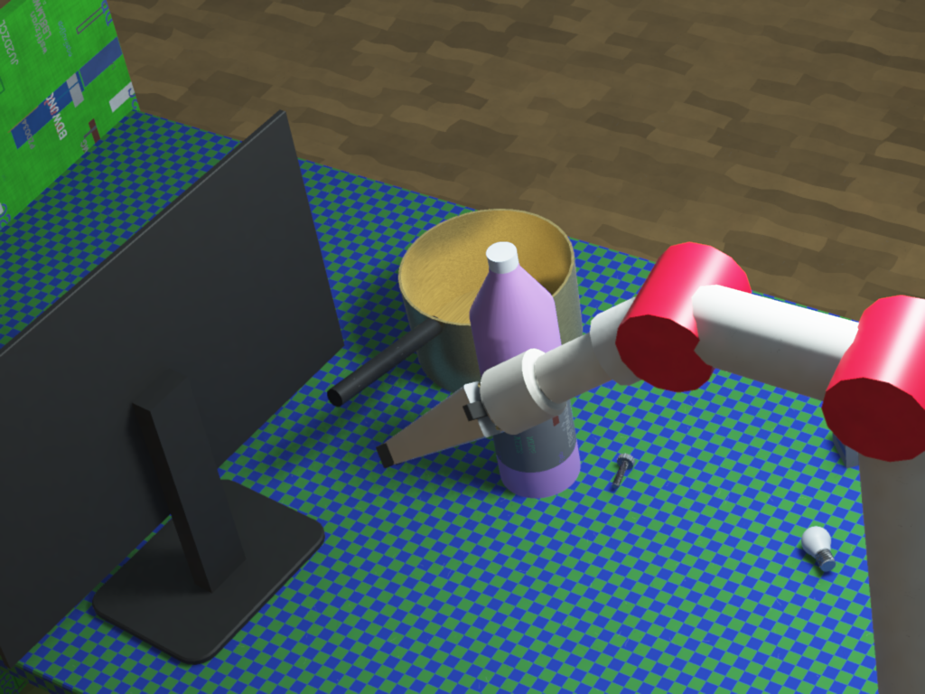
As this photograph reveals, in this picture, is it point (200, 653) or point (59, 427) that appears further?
point (200, 653)

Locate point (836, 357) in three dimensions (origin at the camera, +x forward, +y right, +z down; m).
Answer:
(1.600, 0.271, 0.008)

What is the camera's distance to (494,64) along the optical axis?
13.554ft

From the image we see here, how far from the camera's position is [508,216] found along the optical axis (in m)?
2.561

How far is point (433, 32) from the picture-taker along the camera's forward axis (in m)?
4.238

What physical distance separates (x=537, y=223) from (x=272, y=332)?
39.3 centimetres

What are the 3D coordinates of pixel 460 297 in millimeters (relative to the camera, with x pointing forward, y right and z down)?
(2625, -3, -58)

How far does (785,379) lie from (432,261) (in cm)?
97.4

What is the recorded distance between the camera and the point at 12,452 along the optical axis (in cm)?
204.8

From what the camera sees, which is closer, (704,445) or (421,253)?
(704,445)

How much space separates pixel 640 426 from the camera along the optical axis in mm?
2428

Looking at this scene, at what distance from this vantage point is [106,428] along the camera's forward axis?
2144mm

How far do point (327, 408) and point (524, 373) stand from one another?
73.8cm

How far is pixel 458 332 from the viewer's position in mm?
2432

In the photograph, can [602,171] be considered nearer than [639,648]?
No

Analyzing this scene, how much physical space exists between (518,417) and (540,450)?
498mm

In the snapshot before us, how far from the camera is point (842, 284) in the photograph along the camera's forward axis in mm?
3544
